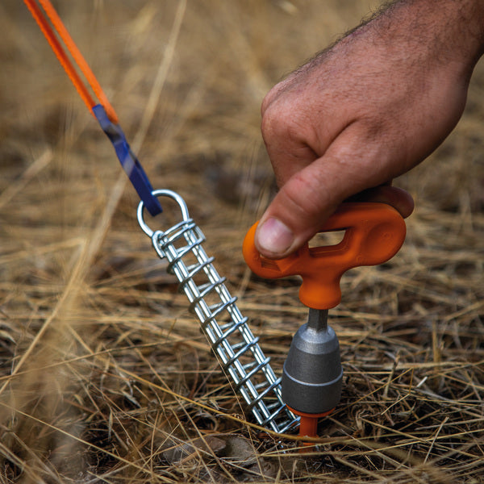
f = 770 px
Does the width of the blue cord section at pixel (128,161) exceed 2cm? (yes/no) Answer: No
Measure the blue cord section at pixel (128,161) for me, longest side. Answer: 6.2cm
What is the depth value of the metal ring at pixel (161,194)? Answer: 39.9cm
